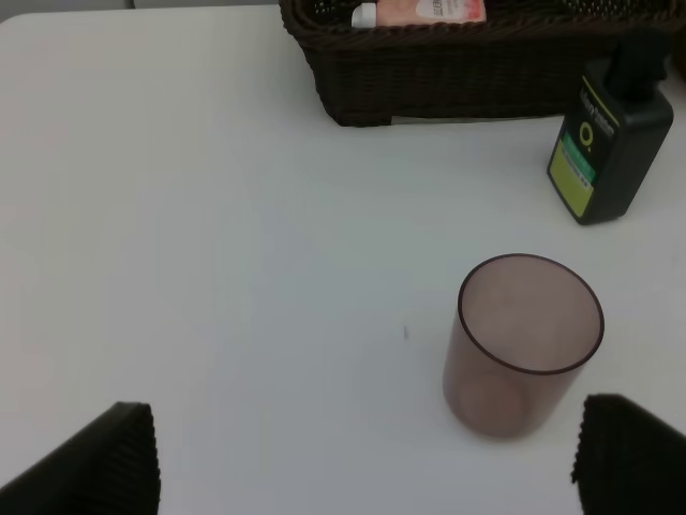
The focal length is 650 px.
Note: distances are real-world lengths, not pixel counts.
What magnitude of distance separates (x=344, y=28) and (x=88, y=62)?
0.876 feet

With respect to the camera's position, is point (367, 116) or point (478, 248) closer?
point (478, 248)

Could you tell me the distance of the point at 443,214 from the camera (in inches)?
18.87

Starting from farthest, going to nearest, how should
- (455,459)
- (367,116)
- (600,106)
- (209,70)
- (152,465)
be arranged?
(209,70), (367,116), (600,106), (455,459), (152,465)

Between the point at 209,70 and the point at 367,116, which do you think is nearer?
the point at 367,116

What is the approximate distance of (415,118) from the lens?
0.548 metres

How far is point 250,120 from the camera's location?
54.4cm

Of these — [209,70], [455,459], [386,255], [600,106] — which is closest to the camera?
[455,459]

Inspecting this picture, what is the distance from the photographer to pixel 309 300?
42.7cm

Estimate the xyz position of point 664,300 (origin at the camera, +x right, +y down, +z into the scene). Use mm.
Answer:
(211, 31, 431)

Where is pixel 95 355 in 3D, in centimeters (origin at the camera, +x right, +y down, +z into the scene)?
(-14.9, 6.2, 40.0)

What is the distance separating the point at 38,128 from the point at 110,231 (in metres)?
0.138

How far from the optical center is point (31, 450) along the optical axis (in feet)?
1.183

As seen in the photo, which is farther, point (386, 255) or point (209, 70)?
point (209, 70)

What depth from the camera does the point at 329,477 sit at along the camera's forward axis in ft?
1.158

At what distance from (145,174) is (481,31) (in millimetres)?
268

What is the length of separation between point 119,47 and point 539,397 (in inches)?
19.42

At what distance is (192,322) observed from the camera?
416mm

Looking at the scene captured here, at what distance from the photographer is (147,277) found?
439mm

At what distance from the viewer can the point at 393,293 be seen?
0.432 m

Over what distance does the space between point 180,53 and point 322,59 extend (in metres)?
0.189

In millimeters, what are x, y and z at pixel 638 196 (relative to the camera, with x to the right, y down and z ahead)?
(222, -42, 492)

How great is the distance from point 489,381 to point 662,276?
0.649 feet
